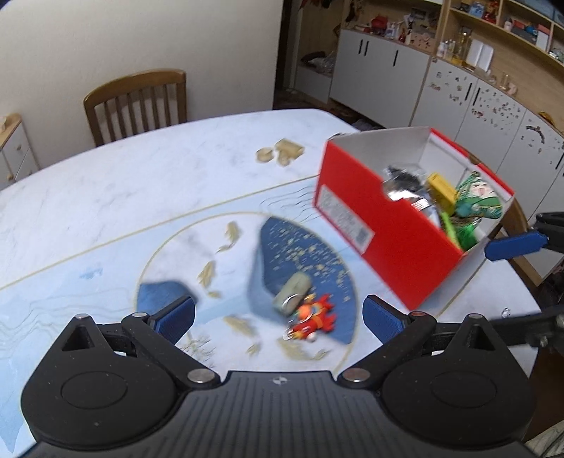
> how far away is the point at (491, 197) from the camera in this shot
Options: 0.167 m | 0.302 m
0.302 m
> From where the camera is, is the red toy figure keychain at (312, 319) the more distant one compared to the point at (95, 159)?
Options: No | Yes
No
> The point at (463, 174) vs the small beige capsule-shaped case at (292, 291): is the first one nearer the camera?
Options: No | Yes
No
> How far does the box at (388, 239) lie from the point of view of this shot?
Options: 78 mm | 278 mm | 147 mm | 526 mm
278 mm
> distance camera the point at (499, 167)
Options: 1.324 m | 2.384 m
1.324 m
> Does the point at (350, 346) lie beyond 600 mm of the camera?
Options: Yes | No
No
